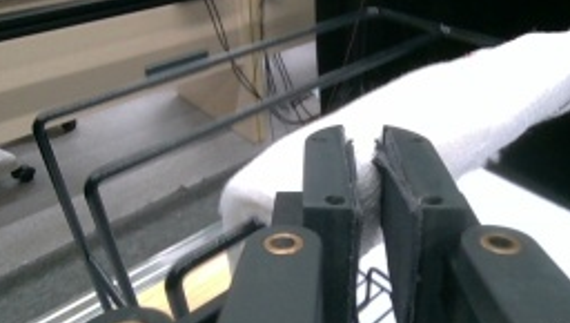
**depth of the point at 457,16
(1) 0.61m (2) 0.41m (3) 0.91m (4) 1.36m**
4

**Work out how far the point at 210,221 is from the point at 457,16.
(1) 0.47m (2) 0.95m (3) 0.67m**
2

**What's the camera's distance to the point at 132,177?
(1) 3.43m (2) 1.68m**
2

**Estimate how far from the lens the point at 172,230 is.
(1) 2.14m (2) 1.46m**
2

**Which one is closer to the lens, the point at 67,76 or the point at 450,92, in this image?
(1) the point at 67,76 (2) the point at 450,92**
2

